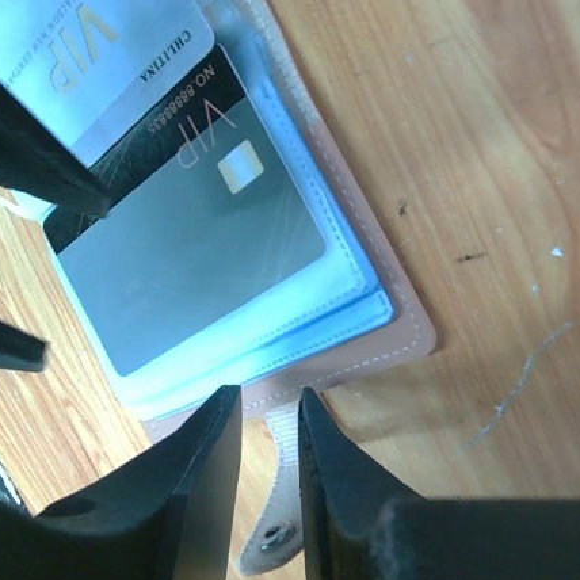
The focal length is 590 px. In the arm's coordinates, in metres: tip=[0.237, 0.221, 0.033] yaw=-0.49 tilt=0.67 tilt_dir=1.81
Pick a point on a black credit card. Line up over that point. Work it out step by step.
Black credit card: pixel (203, 236)
Spot straight below the gripper: (286, 380)
Offset right in the picture ≈ -0.021 m
Offset up in the picture ≈ 0.039 m
Picture right, in the arm's axes = (cos(yaw), sin(yaw)) = (cos(-0.49), sin(-0.49)) = (0.882, -0.471)
Picture up, in the arm's axes = (-sin(yaw), cos(yaw)) = (0.471, 0.882)
Move = offset right · picture right + offset up · picture up = -0.021 · (0.882, -0.471) + 0.039 · (0.471, 0.882) = (0.000, 0.044) m
New position = tip + move = (0.237, 0.221) + (0.000, 0.044) = (0.237, 0.265) m
Length of the move = √(0.000² + 0.044²) = 0.044 m
Lined up already (within 0.02 m)? 0.044 ≥ 0.02, so no
